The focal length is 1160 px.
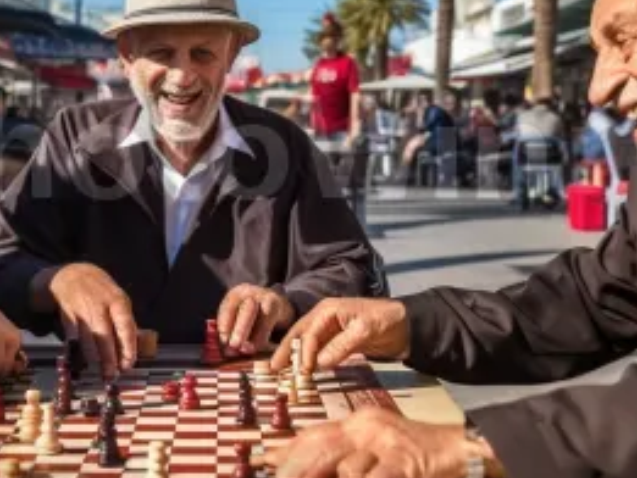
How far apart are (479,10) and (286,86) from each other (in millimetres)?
34971

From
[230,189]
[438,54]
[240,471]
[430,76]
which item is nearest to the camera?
[240,471]

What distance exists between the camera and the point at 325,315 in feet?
7.85

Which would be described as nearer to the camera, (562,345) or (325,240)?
(562,345)

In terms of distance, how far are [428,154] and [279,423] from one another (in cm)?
1869

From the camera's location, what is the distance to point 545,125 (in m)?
16.0

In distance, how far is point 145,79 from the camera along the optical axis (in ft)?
10.5

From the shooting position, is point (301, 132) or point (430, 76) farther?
point (430, 76)

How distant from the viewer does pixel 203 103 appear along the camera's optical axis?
319 cm

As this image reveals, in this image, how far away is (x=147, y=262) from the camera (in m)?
3.15

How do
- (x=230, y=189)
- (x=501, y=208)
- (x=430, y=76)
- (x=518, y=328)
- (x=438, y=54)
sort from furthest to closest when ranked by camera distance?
(x=430, y=76) > (x=438, y=54) > (x=501, y=208) > (x=230, y=189) > (x=518, y=328)

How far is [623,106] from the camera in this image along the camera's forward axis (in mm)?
2247

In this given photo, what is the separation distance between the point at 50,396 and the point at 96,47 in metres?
25.5

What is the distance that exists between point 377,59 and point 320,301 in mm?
54772

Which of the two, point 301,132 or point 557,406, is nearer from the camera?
point 557,406

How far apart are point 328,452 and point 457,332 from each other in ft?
2.93

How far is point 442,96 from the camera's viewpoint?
26992 mm

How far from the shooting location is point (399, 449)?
1.61 metres

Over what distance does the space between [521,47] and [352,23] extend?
85.5 feet

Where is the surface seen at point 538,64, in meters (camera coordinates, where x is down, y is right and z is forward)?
(-3.48, 4.35, 23.36)

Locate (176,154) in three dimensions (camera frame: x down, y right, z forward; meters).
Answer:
(-0.23, -0.39, 3.21)

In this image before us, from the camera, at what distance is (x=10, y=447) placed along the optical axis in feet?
6.04

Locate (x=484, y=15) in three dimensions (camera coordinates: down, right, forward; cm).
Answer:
(-1402, 1038, 7314)
